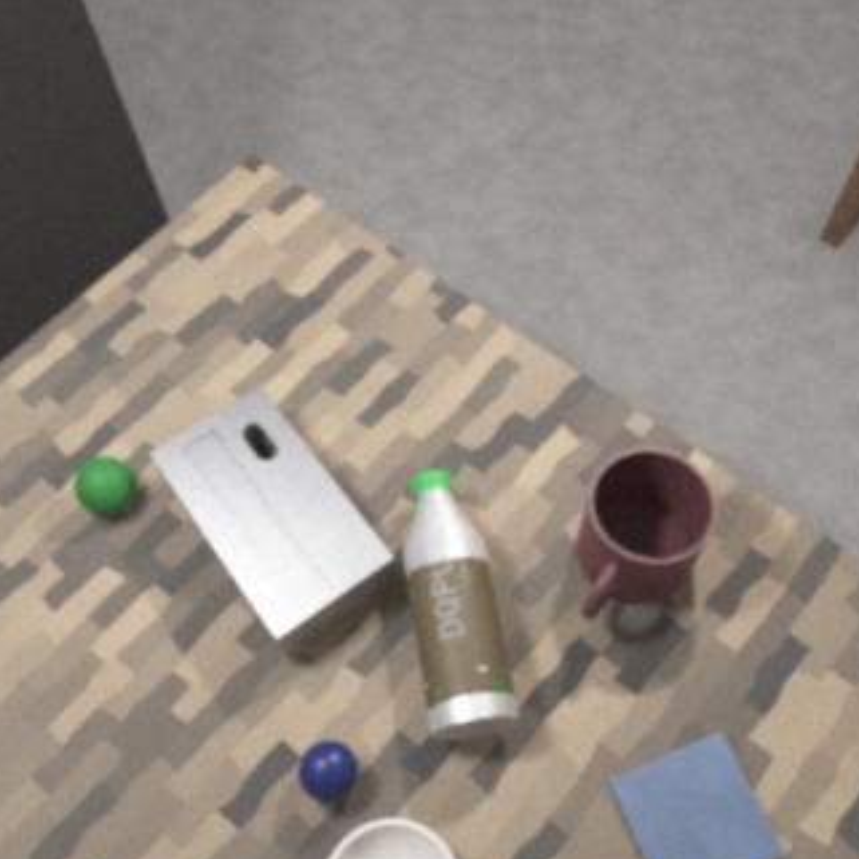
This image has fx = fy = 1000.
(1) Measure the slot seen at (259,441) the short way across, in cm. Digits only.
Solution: 1.6
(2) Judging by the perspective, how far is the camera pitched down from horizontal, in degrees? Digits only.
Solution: 61
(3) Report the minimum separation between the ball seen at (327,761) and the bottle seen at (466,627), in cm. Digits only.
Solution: 5.1
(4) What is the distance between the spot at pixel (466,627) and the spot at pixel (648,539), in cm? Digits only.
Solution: 16.9
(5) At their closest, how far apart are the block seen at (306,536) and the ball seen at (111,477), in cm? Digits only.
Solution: 1.8
